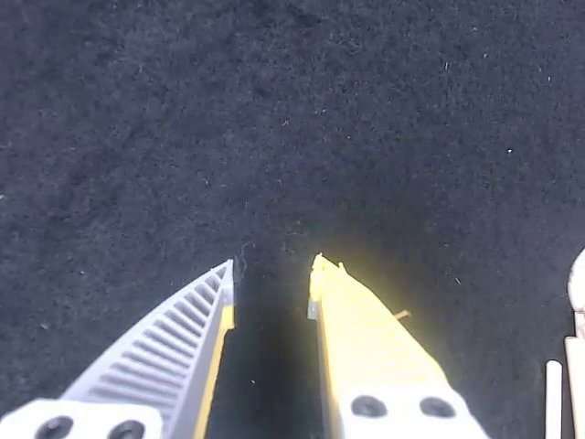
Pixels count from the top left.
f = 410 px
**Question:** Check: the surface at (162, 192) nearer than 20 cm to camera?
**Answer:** Yes.

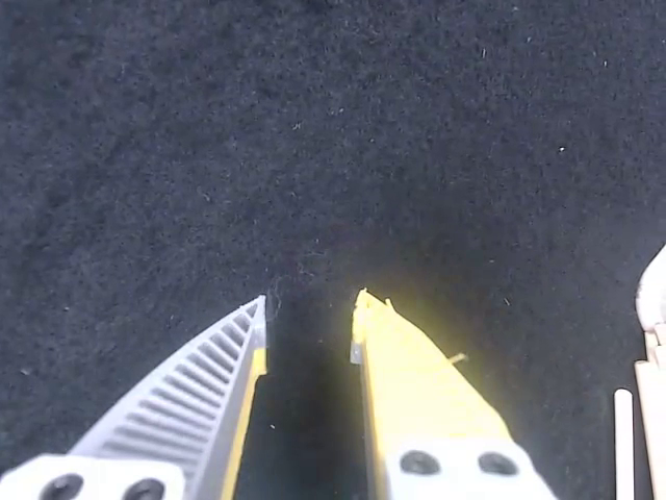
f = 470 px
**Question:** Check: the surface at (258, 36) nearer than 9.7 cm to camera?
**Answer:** No.

